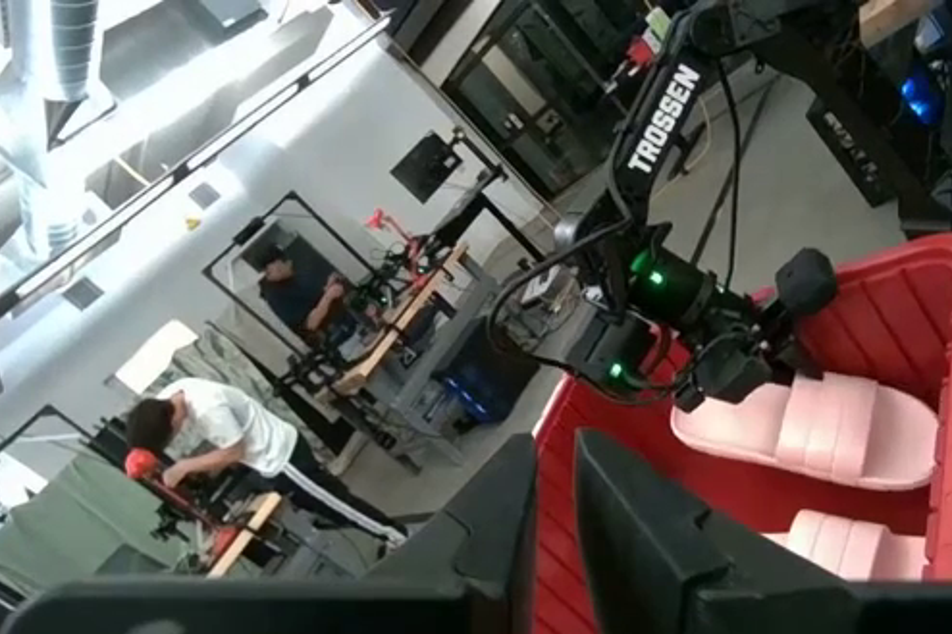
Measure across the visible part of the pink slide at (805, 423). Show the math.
True span ≈ 8.5 cm
Edge pixels: (796, 471), (815, 380)
Span in the image = √((815 - 796)² + (471 - 380)²) = 93 px
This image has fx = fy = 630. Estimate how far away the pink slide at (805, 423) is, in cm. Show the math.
Depth = focal length · true span / span in the image = 630 · 8.5 / 93 = 57.6 cm
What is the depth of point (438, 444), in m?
3.61
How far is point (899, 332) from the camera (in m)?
0.55
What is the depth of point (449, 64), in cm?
549.5
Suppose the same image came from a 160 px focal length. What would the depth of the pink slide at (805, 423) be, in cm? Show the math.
Depth = focal length · true span / span in the image = 160 · 8.5 / 93 = 14.6 cm
